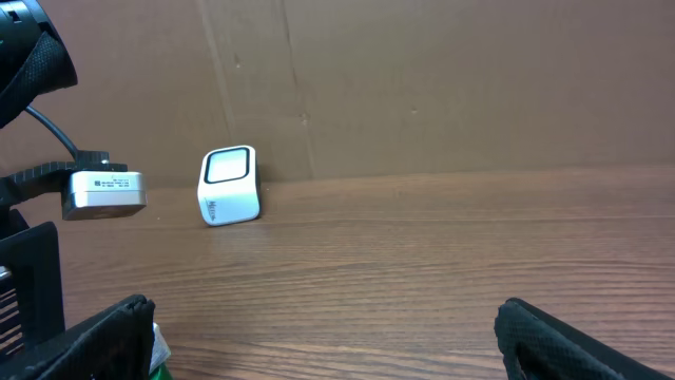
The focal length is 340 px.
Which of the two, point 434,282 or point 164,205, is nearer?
point 434,282

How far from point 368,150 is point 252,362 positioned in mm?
408

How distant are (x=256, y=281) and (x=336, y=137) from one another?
30.8cm

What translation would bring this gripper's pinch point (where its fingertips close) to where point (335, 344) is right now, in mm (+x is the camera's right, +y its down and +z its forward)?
(2, 106, 213)

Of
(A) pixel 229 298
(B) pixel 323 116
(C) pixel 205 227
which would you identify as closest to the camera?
(A) pixel 229 298

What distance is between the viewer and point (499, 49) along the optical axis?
0.512m

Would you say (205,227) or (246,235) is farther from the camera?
(205,227)

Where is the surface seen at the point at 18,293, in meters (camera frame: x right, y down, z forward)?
(-0.150, 0.050, 0.161)

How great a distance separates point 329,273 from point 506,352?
0.317m

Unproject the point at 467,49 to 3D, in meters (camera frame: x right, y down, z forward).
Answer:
(0.203, -0.213, 0.519)

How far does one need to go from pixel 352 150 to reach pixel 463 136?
7.53 inches

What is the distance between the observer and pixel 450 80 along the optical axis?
21.36 inches

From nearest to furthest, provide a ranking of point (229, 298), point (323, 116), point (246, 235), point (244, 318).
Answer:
point (244, 318) < point (229, 298) < point (246, 235) < point (323, 116)

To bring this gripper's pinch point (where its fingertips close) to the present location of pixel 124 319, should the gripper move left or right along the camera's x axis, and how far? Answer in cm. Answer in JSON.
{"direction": "left", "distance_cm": 5.0}

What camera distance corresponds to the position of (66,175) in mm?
202

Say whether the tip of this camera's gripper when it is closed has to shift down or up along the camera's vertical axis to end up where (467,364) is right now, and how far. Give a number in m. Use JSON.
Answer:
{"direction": "down", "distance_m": 0.107}

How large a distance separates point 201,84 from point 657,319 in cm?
68.2

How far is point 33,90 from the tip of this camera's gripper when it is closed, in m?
0.226

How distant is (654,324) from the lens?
0.286 m

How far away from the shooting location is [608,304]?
0.310 meters

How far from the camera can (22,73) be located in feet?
0.630

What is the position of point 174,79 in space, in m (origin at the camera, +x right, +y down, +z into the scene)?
(-0.294, -0.200, 0.625)

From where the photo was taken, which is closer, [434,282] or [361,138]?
[434,282]

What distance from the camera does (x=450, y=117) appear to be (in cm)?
56.8

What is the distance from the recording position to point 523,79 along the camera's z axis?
52.4cm

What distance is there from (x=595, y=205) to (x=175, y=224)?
24.59 inches

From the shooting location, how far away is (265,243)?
1.563ft
